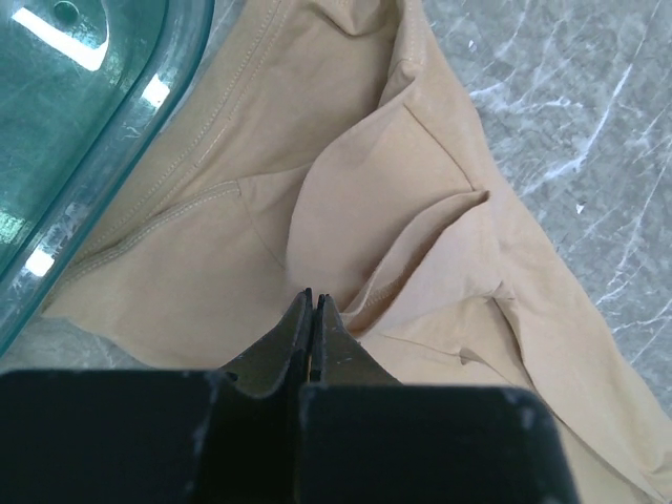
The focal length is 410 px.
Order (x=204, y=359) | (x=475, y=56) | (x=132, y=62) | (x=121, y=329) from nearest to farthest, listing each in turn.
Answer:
1. (x=132, y=62)
2. (x=121, y=329)
3. (x=204, y=359)
4. (x=475, y=56)

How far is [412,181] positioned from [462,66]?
0.318 ft

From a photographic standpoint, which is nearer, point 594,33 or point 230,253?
point 230,253

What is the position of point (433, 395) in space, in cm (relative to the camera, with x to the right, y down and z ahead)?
(0.8, 1.1, 3.3)

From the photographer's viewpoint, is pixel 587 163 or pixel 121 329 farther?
pixel 587 163

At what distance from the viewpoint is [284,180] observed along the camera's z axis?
0.806 ft

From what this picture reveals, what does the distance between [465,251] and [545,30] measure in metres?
0.184

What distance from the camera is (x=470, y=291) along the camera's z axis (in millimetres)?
291

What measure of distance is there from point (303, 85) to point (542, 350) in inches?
11.64

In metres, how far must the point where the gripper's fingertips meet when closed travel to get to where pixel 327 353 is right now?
0.058

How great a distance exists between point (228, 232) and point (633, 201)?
14.96 inches

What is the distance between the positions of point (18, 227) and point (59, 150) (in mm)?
43

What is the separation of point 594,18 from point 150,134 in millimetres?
354

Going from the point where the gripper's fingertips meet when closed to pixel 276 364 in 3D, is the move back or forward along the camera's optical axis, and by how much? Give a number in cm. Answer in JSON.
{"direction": "back", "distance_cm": 6.5}

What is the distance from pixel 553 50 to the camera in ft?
1.020

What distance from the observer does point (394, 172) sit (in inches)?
9.83

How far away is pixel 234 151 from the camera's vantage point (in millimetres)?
233

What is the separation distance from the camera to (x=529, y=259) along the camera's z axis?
324mm

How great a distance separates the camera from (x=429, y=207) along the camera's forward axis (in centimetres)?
25.7

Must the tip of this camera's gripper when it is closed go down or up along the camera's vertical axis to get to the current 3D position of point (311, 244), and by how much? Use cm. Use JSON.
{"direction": "up", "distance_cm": 2.4}

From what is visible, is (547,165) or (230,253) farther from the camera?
(547,165)

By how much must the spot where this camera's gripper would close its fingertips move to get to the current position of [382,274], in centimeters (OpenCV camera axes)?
(3.5, -0.6, 10.1)

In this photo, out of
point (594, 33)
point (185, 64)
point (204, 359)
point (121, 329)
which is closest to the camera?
point (185, 64)

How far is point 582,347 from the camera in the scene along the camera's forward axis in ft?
1.262

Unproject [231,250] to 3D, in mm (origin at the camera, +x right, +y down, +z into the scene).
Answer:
(-61, -3, 243)

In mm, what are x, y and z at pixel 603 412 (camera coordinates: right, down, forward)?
(282, 166, 427)

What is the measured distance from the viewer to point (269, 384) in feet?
0.233
